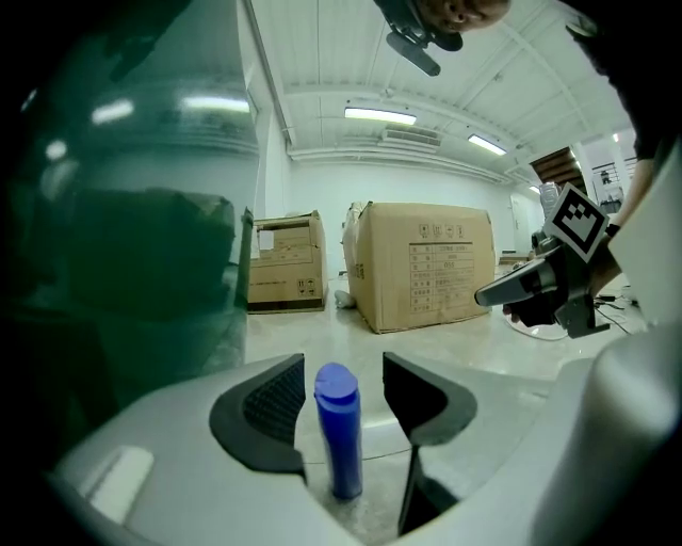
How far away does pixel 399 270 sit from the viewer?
0.50m

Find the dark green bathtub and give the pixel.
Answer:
[128,245]

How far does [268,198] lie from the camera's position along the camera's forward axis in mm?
1681

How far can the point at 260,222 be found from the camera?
79.4 cm

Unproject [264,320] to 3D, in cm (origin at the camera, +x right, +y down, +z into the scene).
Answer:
(-37.6, 22.1, 73.4)

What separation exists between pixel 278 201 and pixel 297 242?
1.66 metres

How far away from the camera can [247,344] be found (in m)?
0.48

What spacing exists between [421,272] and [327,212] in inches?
113.59

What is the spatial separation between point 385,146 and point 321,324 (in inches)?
137.61

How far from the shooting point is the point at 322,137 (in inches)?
101.85

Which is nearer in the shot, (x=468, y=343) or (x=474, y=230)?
(x=468, y=343)

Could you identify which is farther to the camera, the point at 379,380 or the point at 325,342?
the point at 325,342

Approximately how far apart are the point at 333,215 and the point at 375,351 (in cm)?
300.2

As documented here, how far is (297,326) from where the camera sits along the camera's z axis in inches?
25.21

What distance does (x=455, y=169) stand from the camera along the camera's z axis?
10.003ft

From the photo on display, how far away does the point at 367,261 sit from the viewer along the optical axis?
0.55m

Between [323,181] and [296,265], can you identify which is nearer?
[296,265]

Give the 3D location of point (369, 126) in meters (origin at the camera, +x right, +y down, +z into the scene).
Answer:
(0.508, -2.758, 2.339)

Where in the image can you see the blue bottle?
(338,432)
